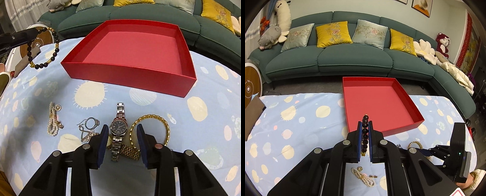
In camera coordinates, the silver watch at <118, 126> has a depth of 12.9 centimeters.
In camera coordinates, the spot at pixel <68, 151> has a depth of 13.4 centimeters.
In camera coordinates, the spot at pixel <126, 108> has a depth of 16.1 centimeters.
